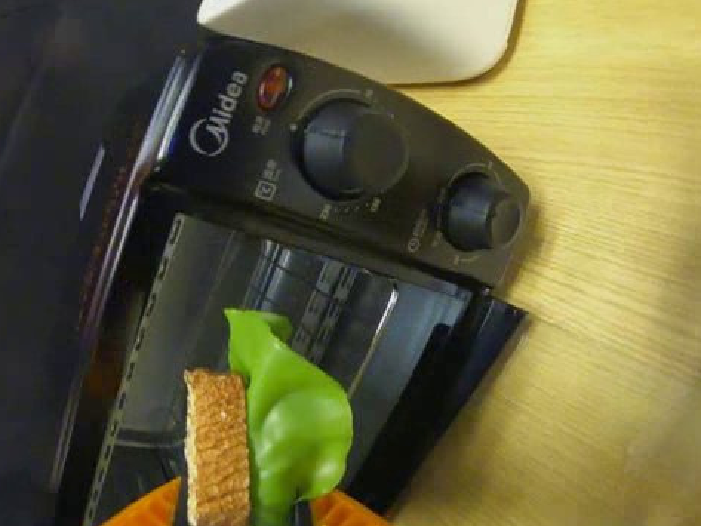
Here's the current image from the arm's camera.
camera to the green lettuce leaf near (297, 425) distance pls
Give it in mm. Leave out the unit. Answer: 123
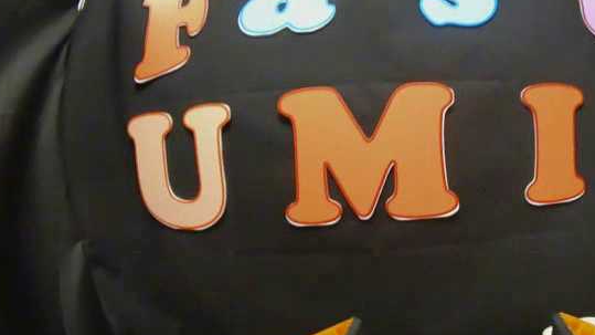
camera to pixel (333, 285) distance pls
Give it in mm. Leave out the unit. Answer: 726
